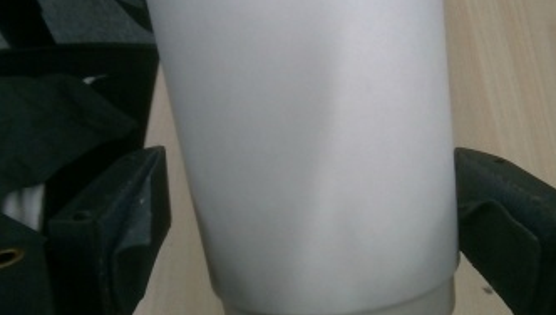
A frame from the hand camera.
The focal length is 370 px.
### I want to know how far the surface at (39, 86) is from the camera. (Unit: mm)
~313 mm.

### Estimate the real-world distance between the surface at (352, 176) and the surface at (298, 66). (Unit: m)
~0.022 m.

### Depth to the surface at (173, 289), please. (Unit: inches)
~6.5 in.

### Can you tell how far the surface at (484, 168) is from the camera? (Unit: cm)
~8.2 cm.

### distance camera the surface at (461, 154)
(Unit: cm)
~8.9 cm.

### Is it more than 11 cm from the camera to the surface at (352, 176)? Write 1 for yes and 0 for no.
0

